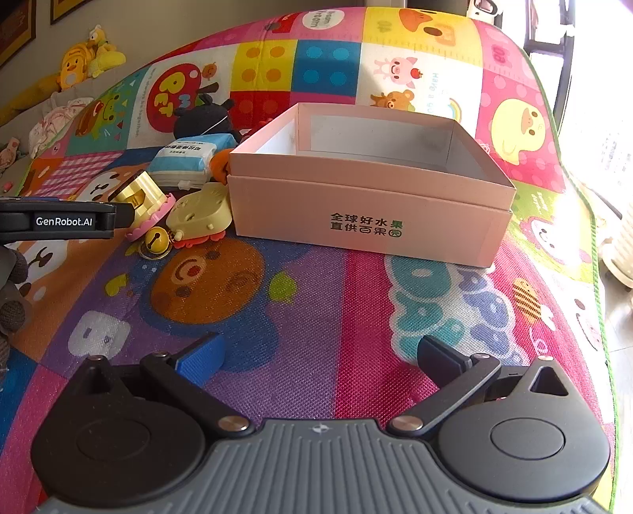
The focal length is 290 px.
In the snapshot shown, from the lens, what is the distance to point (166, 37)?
894 millimetres

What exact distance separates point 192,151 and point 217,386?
22.9 centimetres

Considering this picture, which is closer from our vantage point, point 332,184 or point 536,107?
point 332,184

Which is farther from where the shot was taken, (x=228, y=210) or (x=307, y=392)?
(x=228, y=210)

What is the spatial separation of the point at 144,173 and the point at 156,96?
337 millimetres

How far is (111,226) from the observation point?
0.129m

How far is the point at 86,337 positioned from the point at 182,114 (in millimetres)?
322

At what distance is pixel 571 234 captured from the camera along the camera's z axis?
1.063 ft

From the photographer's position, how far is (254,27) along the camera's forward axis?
381 mm

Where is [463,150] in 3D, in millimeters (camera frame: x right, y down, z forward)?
(148, -120, 263)

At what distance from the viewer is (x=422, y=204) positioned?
17.7cm

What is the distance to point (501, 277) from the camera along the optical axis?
0.629 ft

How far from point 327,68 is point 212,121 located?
0.630 feet

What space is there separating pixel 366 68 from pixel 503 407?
18.03 inches

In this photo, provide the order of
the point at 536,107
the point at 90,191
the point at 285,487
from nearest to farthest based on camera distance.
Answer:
the point at 285,487 → the point at 90,191 → the point at 536,107

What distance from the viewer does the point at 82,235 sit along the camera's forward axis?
0.117m

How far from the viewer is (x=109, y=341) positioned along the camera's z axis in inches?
5.74

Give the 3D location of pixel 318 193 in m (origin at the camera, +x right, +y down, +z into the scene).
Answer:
(-0.001, -0.048, 0.190)

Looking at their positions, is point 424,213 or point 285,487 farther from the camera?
point 424,213

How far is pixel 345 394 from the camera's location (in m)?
0.132

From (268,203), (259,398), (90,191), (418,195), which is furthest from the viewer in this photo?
(90,191)

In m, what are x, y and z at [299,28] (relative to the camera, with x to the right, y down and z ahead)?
(-0.034, -0.389, 0.365)

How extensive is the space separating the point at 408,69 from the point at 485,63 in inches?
5.49
